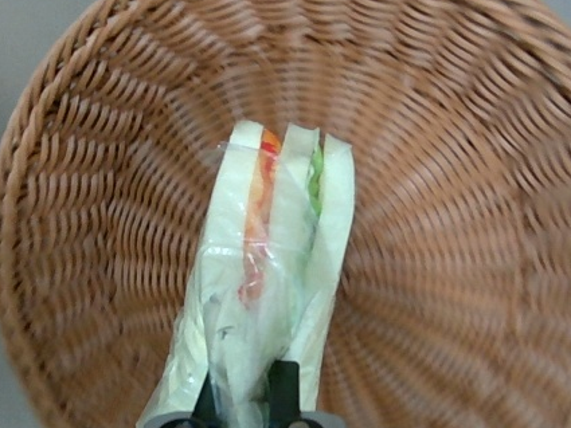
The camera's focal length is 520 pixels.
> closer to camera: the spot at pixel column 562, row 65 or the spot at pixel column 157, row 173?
spot at pixel column 562, row 65
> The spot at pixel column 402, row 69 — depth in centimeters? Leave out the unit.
24.6
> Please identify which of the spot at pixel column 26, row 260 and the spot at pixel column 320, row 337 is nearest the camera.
spot at pixel column 320, row 337
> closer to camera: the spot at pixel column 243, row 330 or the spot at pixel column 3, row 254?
spot at pixel column 243, row 330
